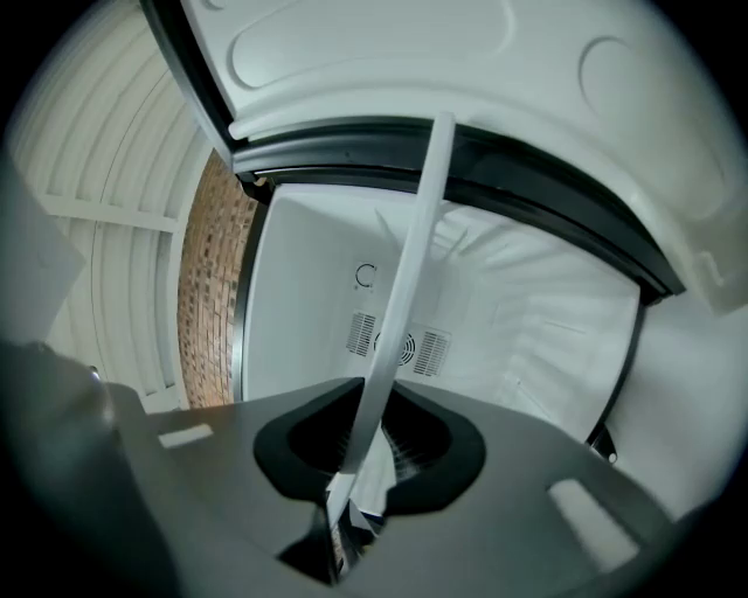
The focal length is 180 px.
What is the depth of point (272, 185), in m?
0.148
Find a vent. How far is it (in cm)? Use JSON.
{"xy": [362, 325], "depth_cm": 34.8}
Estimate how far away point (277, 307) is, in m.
0.194
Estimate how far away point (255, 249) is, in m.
0.159
